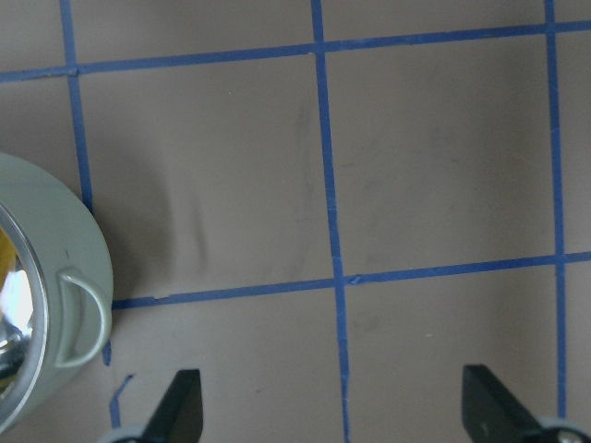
The distance from the fingertips to the pot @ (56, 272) is 24.3 centimeters.
